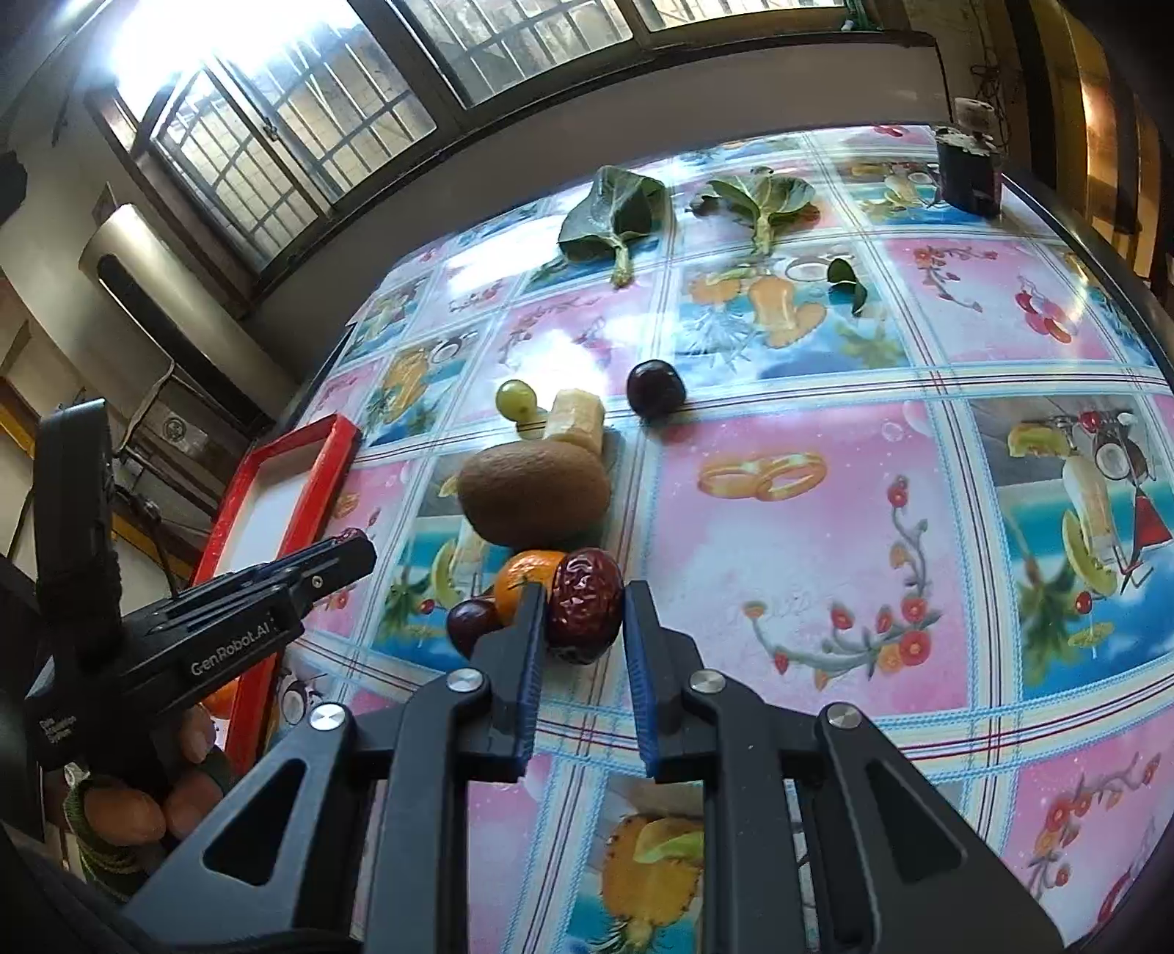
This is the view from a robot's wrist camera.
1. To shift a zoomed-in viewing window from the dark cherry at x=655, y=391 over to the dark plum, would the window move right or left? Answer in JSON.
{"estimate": "left"}
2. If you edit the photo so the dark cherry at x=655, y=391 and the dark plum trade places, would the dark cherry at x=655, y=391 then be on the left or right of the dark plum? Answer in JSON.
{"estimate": "left"}
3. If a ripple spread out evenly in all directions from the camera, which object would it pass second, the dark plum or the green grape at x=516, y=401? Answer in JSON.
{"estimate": "the green grape"}
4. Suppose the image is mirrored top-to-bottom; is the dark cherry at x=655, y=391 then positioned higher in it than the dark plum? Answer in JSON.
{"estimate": "no"}
